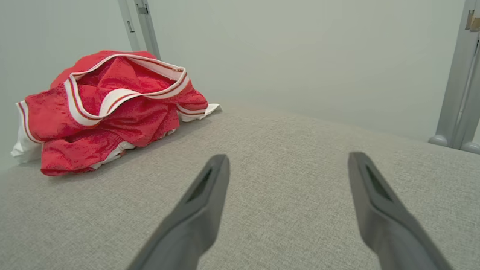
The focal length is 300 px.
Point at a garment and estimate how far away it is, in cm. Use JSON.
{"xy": [118, 99], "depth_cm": 36.0}
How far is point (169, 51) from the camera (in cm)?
105.6
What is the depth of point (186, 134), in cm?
43.8
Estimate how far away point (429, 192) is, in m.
0.296
